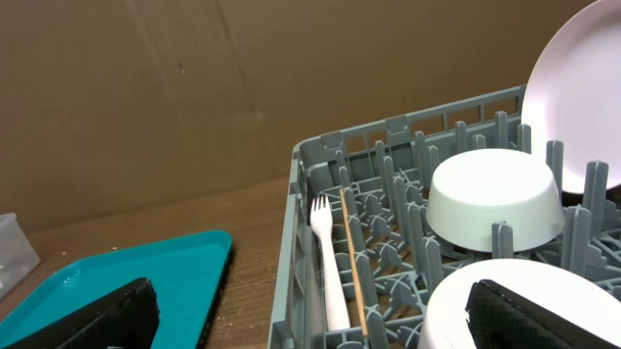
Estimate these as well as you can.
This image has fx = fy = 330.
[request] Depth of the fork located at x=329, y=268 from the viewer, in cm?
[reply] 33.0 cm.
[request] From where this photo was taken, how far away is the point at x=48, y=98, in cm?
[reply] 61.2 cm.
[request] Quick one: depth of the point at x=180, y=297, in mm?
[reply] 401 mm.
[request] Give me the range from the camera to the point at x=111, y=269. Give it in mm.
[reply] 502 mm.
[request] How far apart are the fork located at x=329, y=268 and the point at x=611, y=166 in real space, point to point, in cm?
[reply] 27.9 cm.
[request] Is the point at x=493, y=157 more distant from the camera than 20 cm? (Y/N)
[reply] Y.
